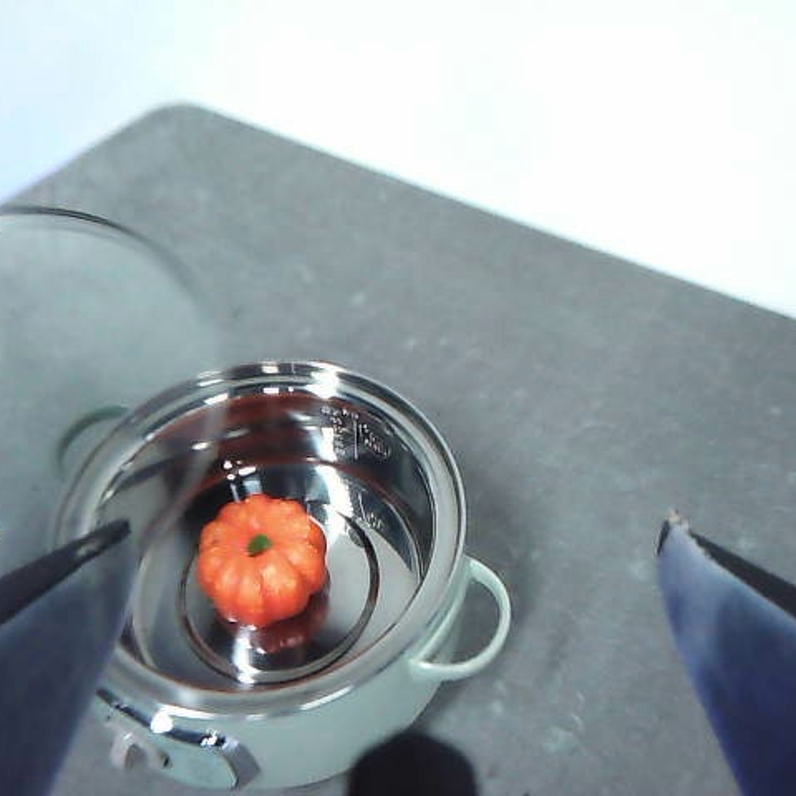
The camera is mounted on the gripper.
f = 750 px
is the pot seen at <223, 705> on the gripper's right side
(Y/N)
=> N
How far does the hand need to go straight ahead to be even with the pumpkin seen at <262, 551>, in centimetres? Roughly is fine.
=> ~27 cm
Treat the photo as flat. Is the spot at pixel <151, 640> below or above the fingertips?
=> below
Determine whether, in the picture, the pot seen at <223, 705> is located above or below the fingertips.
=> below
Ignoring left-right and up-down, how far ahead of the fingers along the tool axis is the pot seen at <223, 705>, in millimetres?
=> ~172 mm
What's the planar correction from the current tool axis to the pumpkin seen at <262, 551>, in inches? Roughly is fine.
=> 3 in to the left / 7 in down
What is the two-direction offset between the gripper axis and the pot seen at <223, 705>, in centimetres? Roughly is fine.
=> 9 cm to the left / 20 cm down
